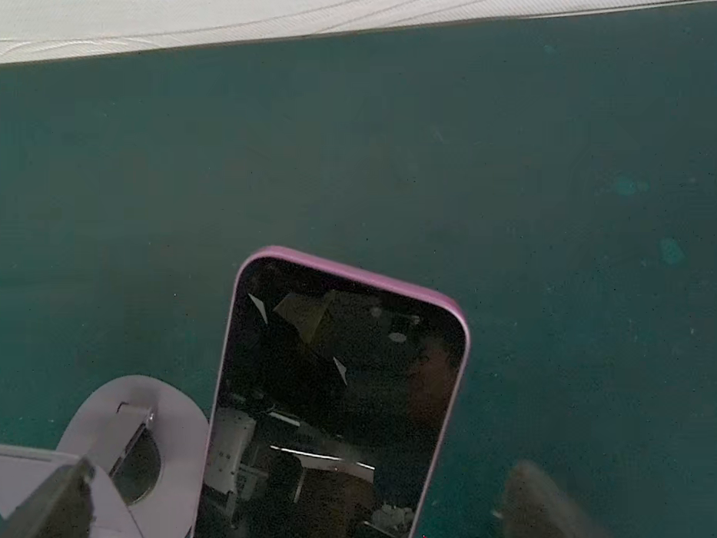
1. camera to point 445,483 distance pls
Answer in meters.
about 0.28 meters
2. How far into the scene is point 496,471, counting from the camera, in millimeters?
about 288 millimeters
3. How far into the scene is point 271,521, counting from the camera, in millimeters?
about 181 millimeters
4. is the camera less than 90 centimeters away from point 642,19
yep
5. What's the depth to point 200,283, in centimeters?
about 31 centimeters
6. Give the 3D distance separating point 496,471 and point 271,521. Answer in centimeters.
about 15 centimeters
